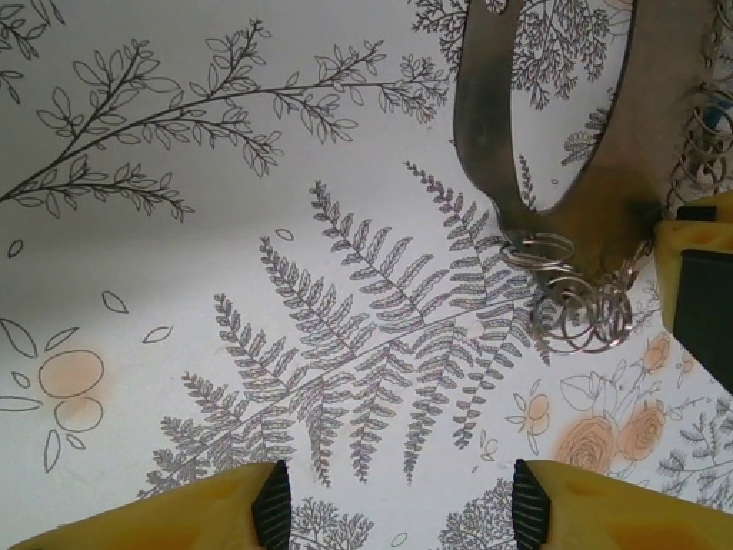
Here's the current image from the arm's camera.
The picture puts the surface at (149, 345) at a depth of 13cm.
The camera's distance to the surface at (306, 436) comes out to 16cm.
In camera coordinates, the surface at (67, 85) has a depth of 12cm.
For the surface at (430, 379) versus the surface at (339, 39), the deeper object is the surface at (430, 379).
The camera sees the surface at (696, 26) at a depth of 21cm.
